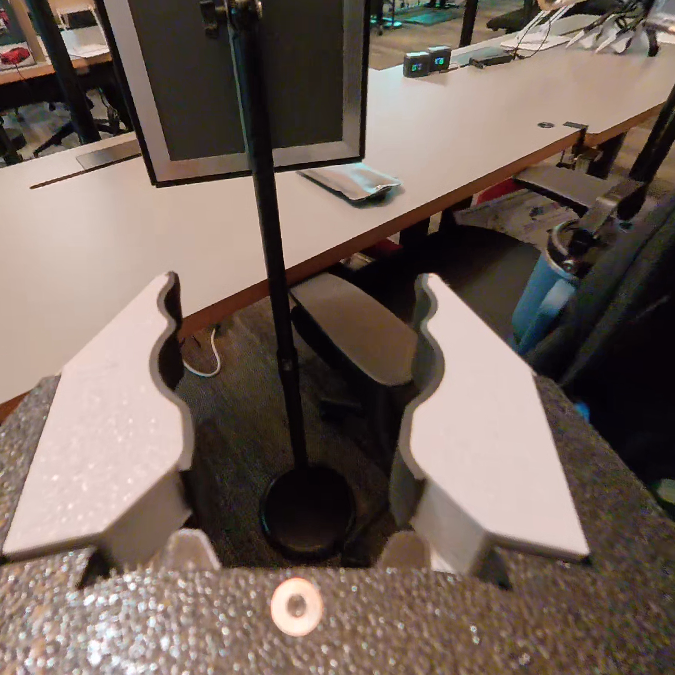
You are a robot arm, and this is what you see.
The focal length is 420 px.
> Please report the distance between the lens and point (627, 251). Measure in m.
About 0.307 m from the camera.
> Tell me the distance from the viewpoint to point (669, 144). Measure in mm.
Estimated at 902 mm.
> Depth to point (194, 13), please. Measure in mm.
The camera is 360 mm from point (194, 13).
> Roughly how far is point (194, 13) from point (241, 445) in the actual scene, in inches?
Around 41.9 in, point to point.
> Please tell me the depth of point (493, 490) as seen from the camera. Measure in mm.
71 mm.
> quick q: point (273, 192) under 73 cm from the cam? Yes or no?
yes
